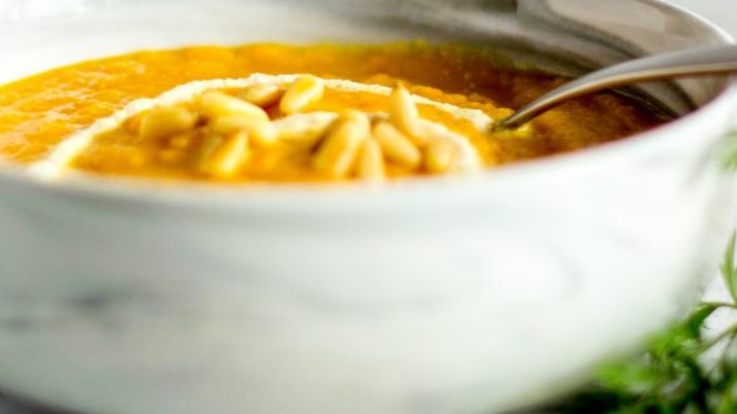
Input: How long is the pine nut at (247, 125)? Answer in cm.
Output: about 1.2 centimeters
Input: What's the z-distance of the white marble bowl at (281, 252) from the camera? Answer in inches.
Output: about 15.7 inches
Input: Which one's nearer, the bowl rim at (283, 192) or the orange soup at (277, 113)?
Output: the bowl rim
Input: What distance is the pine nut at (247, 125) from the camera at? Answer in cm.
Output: about 45.1 centimeters
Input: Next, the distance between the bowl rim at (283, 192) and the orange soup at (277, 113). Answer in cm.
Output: about 7.5 centimeters
